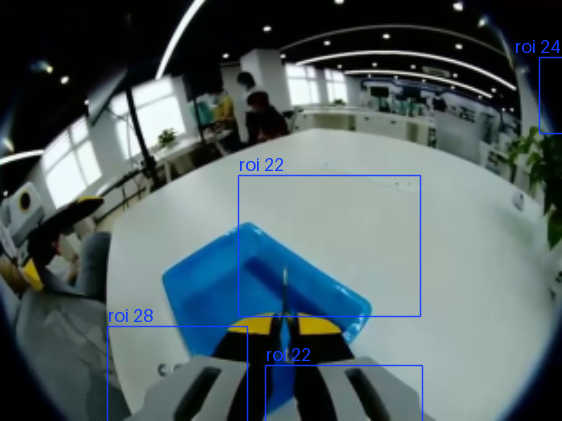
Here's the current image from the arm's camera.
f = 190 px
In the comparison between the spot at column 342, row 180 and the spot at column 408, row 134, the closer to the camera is the spot at column 342, row 180.
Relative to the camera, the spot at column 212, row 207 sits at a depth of 0.39 m.
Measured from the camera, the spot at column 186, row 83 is 1.28 m away.
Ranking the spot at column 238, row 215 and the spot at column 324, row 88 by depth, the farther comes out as the spot at column 324, row 88.
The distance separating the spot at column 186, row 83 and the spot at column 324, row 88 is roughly 5.25 m.
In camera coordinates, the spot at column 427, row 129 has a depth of 2.68 m.
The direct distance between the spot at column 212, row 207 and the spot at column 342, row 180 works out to 0.30 m.
